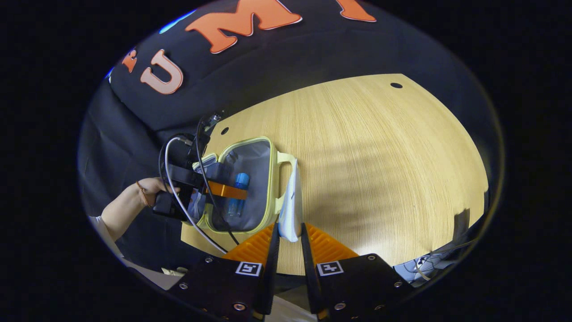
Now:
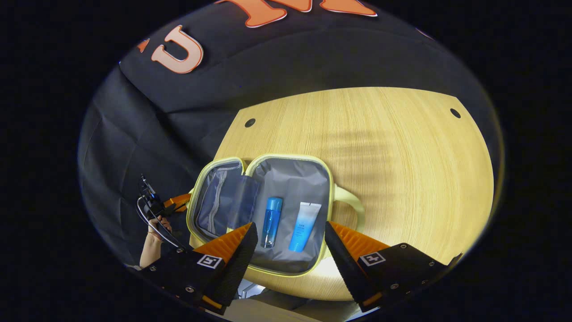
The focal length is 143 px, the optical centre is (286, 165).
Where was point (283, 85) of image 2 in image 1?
[245, 97]
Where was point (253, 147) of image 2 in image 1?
[228, 147]
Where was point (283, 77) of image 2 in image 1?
[243, 91]
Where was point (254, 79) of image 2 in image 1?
[223, 95]
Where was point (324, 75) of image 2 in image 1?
[273, 84]
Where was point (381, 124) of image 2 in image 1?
[320, 109]
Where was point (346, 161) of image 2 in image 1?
[295, 138]
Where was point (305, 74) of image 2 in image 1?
[259, 86]
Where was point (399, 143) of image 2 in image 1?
[335, 117]
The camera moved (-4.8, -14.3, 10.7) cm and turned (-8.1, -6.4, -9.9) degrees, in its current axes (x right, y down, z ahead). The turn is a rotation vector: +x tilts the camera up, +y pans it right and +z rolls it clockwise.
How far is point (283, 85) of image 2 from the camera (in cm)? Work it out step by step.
Same point in image 1: (245, 97)
Lens distortion: too large to triangulate
Estimated depth ≈ 43.3 cm
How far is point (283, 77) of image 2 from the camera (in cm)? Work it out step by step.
Same point in image 1: (243, 91)
Lens distortion: too large to triangulate
Estimated depth ≈ 39.3 cm
